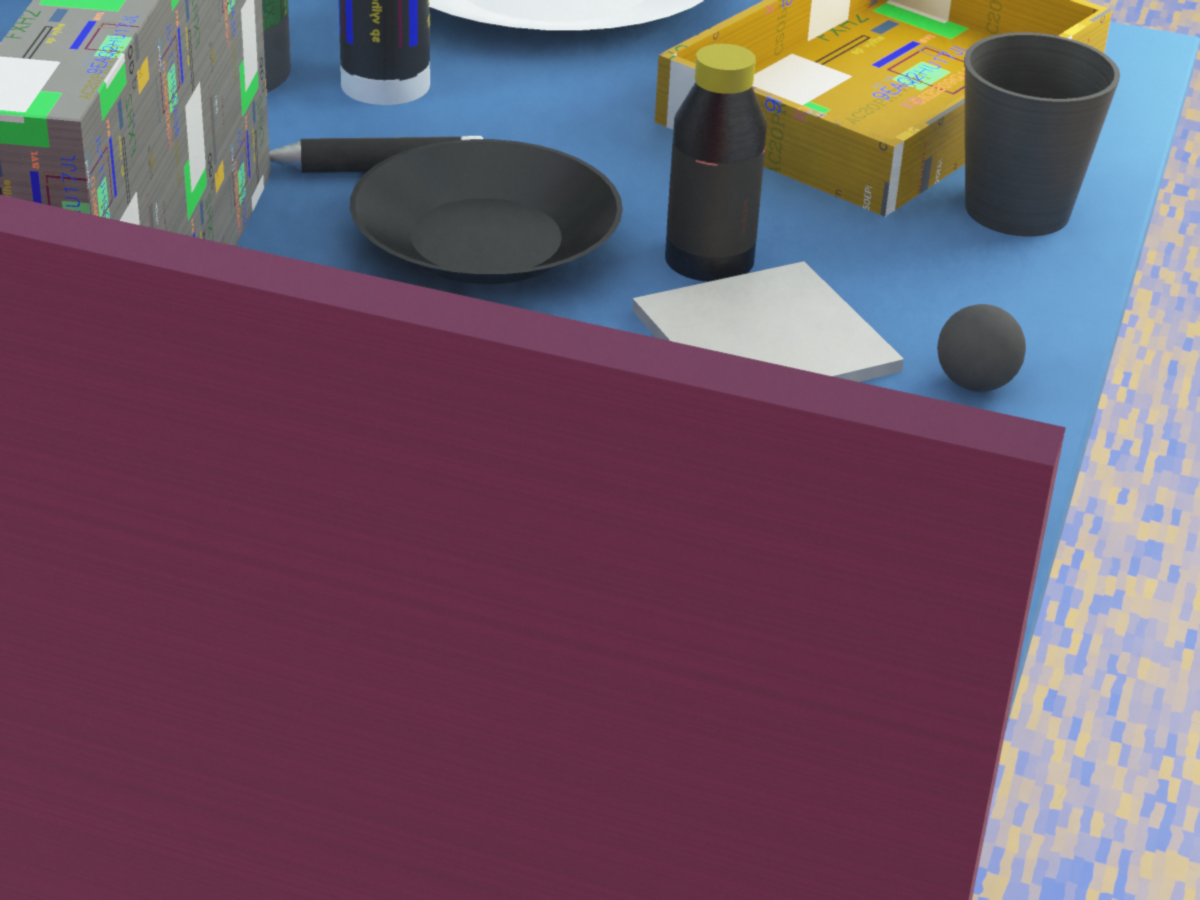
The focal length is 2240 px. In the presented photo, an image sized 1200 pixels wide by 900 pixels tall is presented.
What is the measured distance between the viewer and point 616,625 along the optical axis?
27.45 inches

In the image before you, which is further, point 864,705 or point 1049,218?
point 1049,218

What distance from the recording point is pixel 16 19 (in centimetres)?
139.8

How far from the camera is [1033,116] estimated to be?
1176 millimetres

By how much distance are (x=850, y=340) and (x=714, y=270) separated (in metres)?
0.092

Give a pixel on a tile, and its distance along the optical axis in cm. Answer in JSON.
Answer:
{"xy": [772, 323], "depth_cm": 113.2}

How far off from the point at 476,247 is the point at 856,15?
38.8 centimetres

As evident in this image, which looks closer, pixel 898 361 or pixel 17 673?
pixel 17 673

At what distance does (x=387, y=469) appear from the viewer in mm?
693

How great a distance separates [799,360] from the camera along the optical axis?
1.105 meters

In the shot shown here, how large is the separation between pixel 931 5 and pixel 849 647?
863mm

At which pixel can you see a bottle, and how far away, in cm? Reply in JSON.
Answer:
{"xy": [716, 168], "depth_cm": 113.8}

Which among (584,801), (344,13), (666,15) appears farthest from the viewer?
(666,15)

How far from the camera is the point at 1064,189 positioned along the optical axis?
1213mm

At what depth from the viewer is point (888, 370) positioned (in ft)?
3.642

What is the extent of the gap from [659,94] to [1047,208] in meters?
0.240

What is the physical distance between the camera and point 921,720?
2.224 feet

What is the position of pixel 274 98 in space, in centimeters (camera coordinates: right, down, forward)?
(-19.3, -20.8, 132.6)

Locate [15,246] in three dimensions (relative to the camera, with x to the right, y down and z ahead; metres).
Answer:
(-0.181, -0.063, 0.692)
